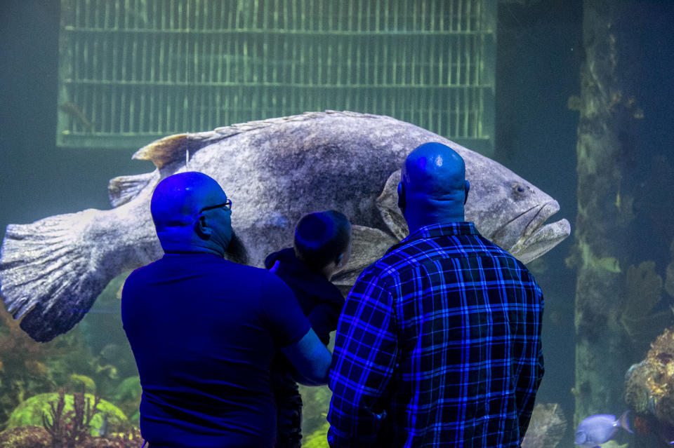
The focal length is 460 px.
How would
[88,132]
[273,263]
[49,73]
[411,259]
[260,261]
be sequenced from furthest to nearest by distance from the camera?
[49,73], [88,132], [260,261], [273,263], [411,259]

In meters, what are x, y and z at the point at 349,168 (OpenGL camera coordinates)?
(0.06, 0.26, -2.15)

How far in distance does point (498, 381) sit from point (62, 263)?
2377 mm

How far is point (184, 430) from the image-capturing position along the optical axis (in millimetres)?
1252

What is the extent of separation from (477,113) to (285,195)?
12.4 ft

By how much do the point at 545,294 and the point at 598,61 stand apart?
3.40m

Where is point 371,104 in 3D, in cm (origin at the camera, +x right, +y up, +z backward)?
(41, 146, -564)

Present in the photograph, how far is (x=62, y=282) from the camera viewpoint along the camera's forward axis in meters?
2.54

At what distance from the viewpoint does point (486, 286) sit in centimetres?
118

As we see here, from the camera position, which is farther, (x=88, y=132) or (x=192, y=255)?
(x=88, y=132)

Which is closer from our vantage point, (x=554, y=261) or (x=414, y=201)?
(x=414, y=201)

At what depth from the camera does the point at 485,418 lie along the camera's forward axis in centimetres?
119

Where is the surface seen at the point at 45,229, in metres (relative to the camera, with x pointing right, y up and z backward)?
(-1.67, -0.03, -2.66)

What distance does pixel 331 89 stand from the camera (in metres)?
5.66

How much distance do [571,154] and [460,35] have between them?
2.65 meters

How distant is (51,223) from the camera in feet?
8.79

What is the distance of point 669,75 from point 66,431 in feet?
27.7

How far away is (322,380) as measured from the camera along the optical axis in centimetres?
127

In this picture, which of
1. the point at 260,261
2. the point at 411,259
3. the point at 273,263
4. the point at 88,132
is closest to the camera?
the point at 411,259

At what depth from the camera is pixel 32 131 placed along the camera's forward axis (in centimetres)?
665

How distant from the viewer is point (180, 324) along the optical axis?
1.23 metres

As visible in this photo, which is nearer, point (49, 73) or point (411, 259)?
point (411, 259)

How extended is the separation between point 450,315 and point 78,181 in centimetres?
694
